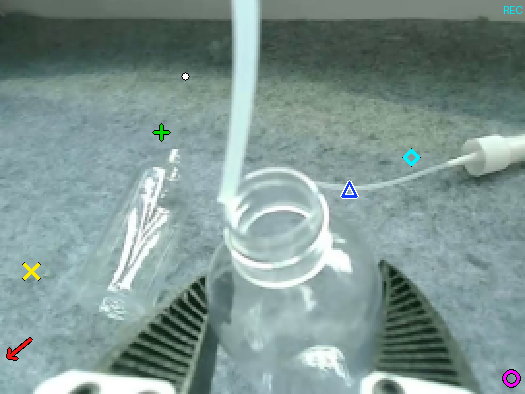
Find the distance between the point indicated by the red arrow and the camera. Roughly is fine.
~198 mm
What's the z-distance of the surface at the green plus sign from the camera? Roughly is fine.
~319 mm
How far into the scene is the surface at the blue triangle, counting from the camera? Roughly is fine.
~241 mm
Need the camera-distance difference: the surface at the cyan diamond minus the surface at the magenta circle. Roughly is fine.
~96 mm
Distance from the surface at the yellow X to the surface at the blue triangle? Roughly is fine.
~211 mm
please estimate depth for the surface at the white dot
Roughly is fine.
~381 mm
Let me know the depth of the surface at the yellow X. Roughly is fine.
~236 mm
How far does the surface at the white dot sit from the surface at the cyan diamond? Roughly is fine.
~245 mm
